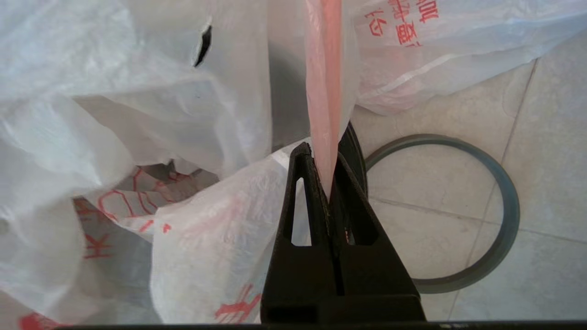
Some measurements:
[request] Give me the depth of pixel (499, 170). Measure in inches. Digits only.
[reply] 16.4
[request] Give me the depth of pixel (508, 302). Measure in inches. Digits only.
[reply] 18.1
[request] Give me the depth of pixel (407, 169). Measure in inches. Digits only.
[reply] 17.7
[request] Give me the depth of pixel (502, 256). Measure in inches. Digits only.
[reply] 17.4
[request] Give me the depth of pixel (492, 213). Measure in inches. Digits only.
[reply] 17.2
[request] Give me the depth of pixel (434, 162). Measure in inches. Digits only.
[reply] 17.3
